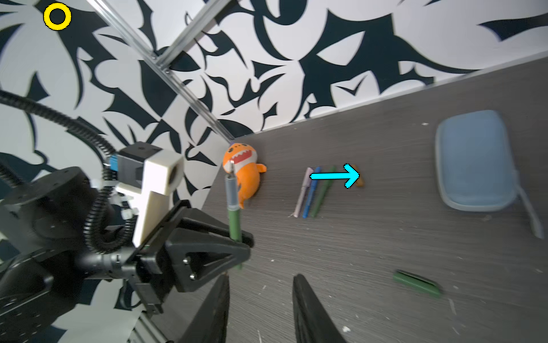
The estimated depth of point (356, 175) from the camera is 44.6 centimetres.
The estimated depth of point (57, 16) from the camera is 55.0 centimetres.
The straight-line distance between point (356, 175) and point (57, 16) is 91.7 centimetres.
